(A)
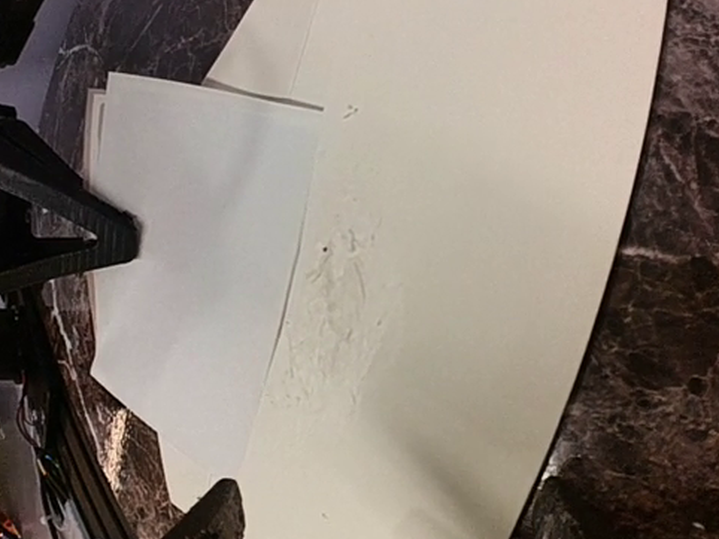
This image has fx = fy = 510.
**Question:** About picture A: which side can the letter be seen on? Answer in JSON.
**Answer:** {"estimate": "left"}

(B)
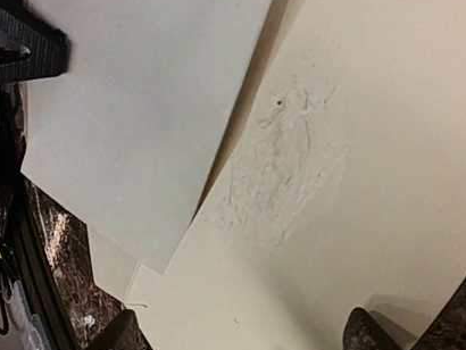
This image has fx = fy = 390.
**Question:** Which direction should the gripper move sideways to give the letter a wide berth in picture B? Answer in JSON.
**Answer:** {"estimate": "right"}

